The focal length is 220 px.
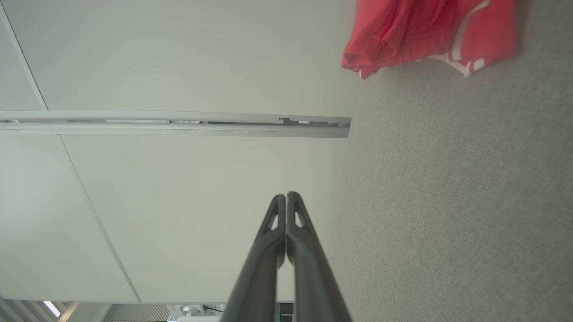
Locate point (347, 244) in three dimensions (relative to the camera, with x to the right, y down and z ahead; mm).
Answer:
(123, 167, 439)

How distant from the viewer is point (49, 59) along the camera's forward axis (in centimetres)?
67.5

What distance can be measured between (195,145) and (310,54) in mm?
480

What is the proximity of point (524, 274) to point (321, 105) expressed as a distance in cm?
66.6

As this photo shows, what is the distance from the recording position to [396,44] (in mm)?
165

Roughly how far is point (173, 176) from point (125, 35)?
18.17 inches

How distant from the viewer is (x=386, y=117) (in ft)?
1.032

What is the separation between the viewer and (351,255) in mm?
408

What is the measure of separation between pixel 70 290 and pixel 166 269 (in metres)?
0.563

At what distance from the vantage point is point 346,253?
442 mm

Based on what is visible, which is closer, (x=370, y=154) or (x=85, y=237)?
(x=370, y=154)

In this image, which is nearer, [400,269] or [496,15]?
[496,15]

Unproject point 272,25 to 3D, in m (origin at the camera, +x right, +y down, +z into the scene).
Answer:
(-0.040, -0.372, 0.644)

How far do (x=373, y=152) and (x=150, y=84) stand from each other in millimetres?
704

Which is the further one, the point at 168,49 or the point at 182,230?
the point at 182,230

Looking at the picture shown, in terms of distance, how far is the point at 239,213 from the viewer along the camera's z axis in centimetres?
92.1

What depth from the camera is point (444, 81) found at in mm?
204

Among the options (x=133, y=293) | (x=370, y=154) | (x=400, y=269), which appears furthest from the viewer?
(x=133, y=293)

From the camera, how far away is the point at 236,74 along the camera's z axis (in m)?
0.700

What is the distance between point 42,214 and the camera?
87.1 centimetres

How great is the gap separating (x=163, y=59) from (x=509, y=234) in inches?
32.45

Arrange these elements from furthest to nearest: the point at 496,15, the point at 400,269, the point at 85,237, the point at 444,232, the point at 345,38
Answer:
the point at 85,237
the point at 345,38
the point at 400,269
the point at 444,232
the point at 496,15

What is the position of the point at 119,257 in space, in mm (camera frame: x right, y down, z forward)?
(-792, 455, 1005)
